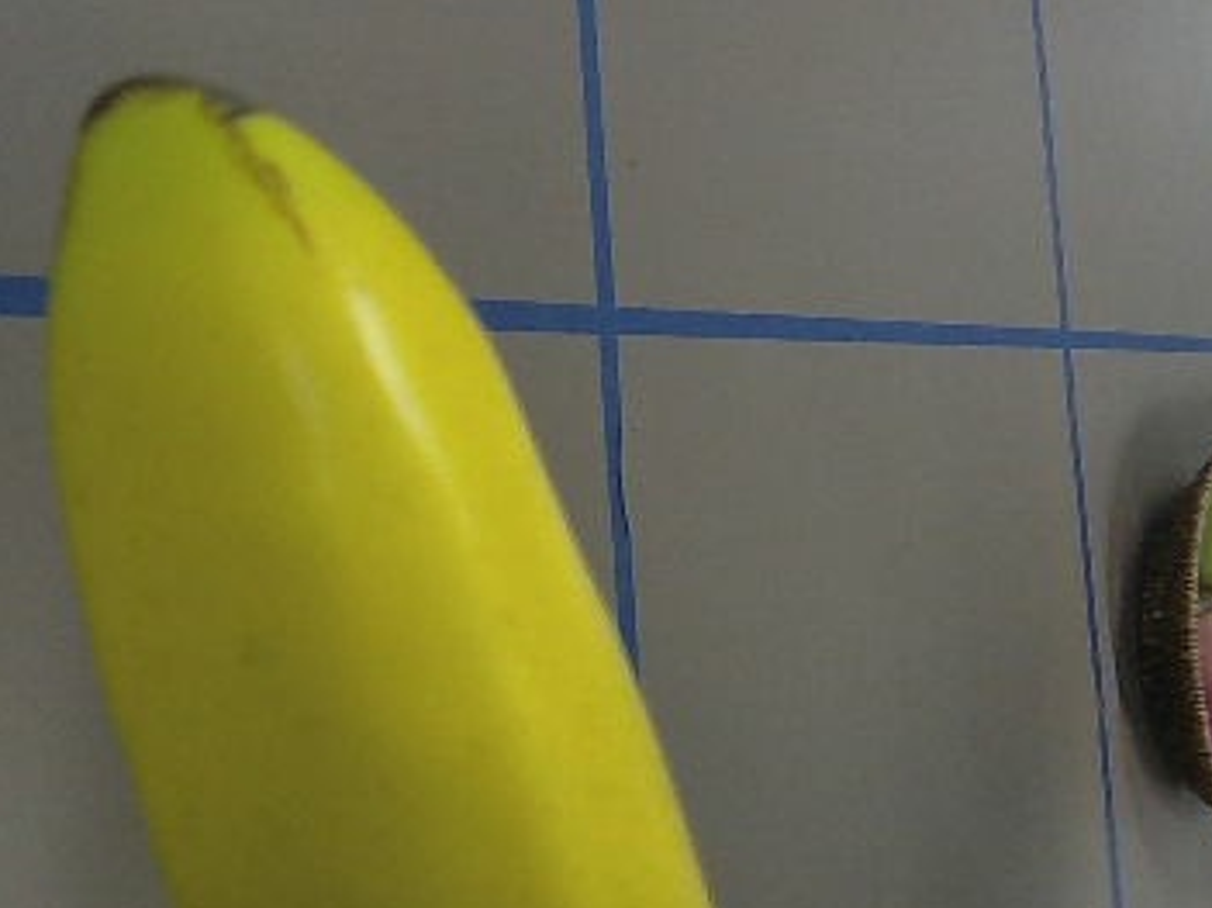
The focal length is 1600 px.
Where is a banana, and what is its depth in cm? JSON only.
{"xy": [391, 744], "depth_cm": 12.5}
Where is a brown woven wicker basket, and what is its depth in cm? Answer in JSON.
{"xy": [1172, 599], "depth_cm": 89.3}
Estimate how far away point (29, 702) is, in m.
0.381
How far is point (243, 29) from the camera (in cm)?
44.9
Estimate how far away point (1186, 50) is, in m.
1.030
